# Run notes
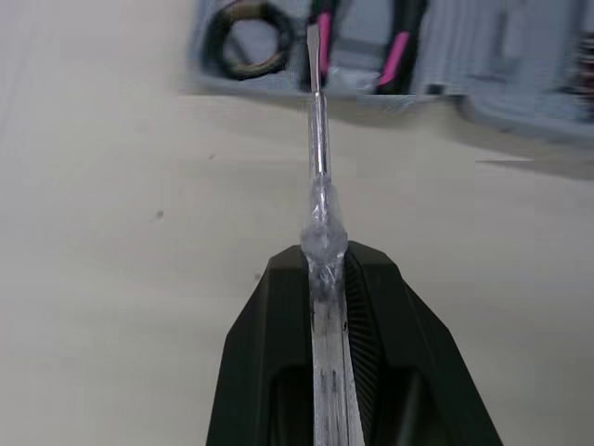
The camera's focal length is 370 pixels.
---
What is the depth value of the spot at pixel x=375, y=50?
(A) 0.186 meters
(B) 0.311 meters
A
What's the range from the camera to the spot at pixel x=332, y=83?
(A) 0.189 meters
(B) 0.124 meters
A
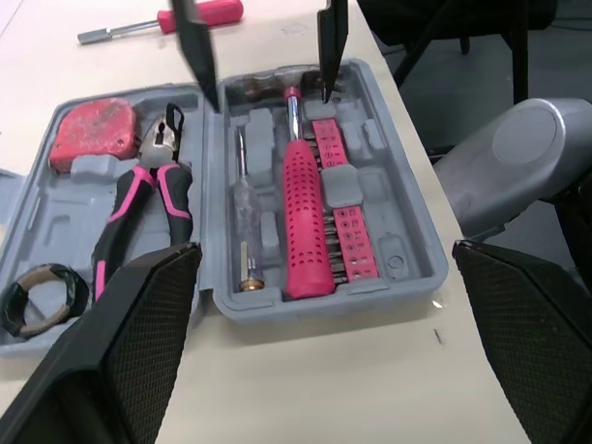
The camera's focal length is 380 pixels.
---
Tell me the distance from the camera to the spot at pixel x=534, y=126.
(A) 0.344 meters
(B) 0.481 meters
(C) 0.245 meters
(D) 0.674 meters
A
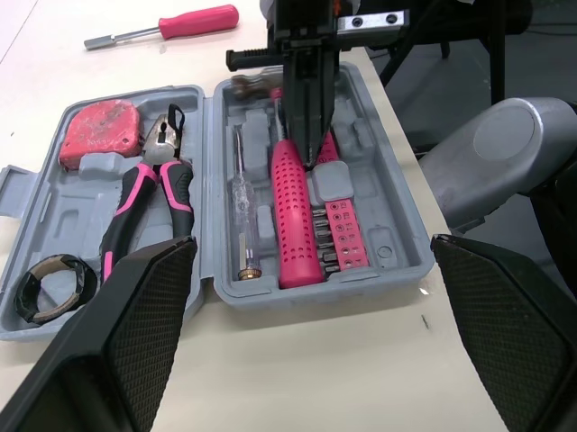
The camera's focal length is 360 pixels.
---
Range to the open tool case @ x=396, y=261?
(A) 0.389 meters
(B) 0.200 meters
B
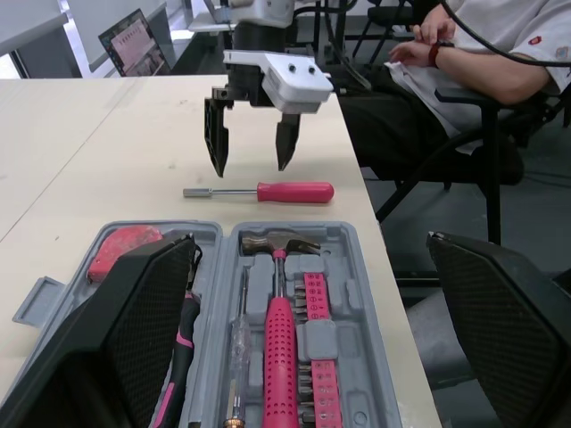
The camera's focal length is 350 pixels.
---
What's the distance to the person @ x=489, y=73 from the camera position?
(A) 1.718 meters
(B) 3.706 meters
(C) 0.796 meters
C
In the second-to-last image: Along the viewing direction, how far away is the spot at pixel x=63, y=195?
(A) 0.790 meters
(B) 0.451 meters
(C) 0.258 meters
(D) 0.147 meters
C
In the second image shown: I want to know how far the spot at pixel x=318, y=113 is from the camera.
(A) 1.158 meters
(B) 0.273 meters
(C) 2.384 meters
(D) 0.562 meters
B
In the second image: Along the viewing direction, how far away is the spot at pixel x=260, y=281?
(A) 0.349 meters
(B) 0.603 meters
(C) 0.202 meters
C
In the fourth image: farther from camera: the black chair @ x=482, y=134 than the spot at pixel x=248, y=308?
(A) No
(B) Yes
B
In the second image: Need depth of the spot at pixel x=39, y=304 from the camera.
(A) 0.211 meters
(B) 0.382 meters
A
